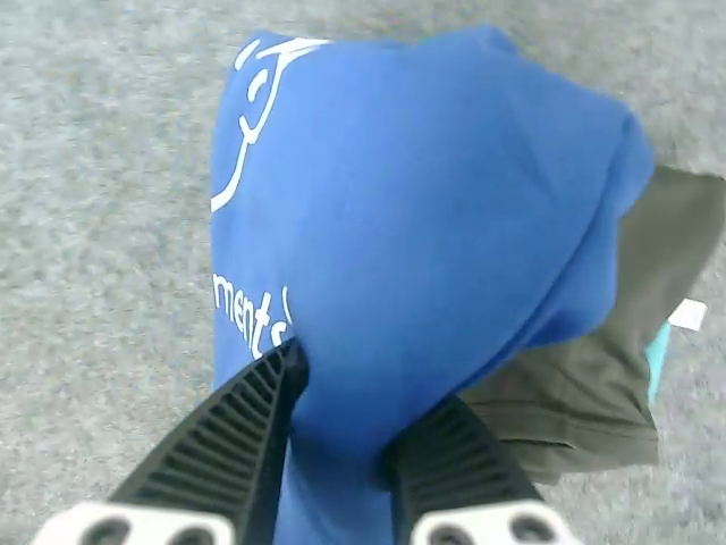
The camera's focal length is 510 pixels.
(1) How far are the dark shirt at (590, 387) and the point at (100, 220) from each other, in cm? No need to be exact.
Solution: ~28 cm
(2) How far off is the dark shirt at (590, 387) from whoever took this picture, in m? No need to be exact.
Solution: ~0.26 m
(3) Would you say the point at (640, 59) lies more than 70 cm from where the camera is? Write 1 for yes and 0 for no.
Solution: 0
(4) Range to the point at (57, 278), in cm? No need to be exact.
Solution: ~28 cm
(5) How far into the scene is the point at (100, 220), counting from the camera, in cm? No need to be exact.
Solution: ~28 cm
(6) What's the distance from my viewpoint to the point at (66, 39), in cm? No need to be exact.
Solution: ~28 cm
